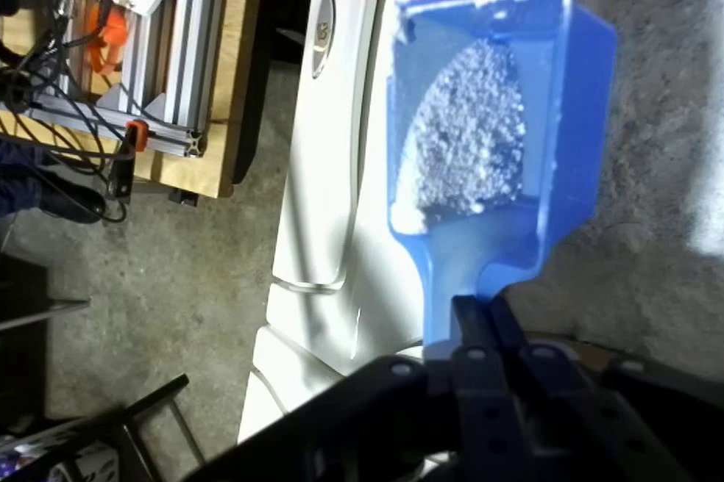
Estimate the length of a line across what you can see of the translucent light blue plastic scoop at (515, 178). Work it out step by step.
True span: about 6.6 cm
Endpoints: (388, 178), (597, 178)
Span in the image = 597 - 388 = 209 px
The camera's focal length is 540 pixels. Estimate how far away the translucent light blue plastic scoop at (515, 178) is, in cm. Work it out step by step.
Depth = focal length * true span / span in the image = 540 * 6.6 / 209 = 17.1 cm
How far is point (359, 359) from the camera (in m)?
0.56
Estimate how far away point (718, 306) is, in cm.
35.2
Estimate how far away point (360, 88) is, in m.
0.52
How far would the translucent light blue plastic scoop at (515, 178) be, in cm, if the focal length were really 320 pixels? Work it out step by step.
Depth = focal length * true span / span in the image = 320 * 6.6 / 209 = 10.1 cm
